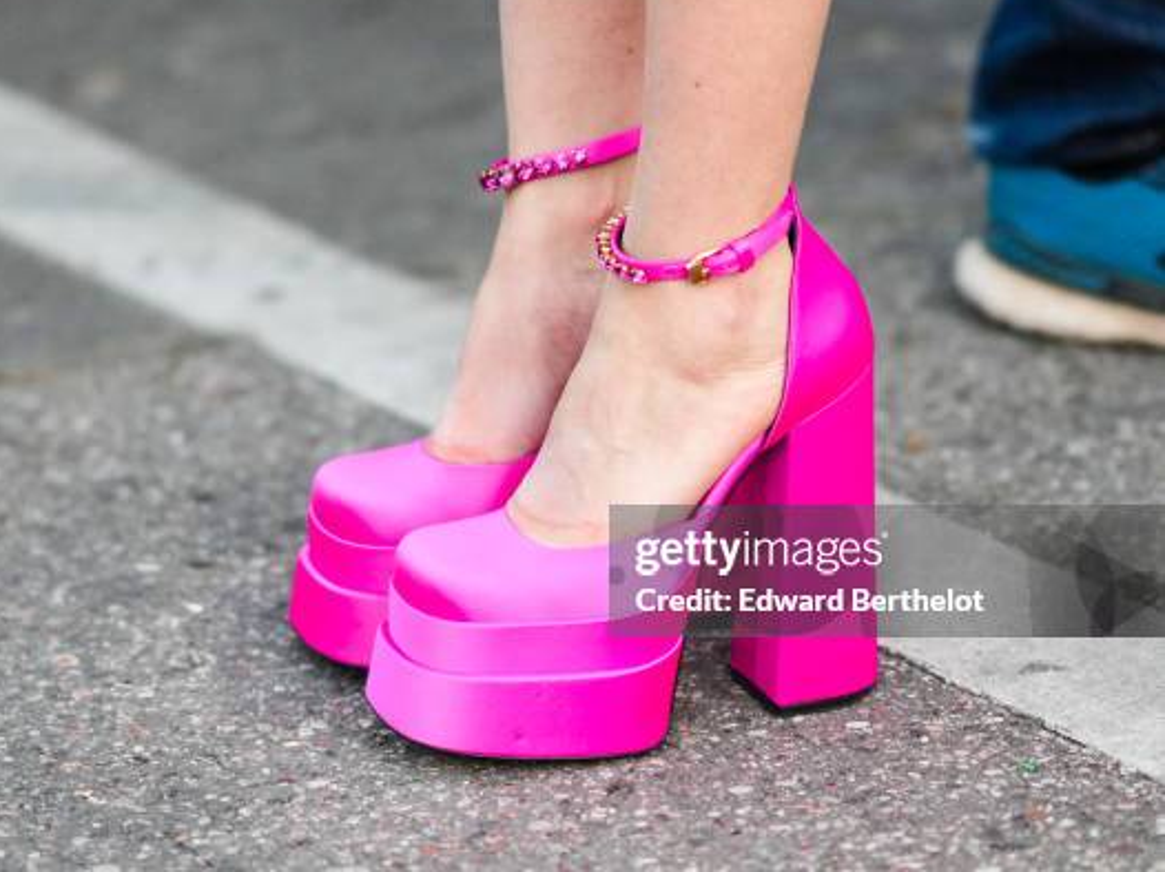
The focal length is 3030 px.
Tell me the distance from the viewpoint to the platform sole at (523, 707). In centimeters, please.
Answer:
130.4
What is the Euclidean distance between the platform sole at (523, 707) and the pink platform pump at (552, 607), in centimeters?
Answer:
4.5
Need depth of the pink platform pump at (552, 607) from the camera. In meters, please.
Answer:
1.301
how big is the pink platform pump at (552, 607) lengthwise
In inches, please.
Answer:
10.3
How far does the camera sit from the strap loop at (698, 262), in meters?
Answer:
1.297
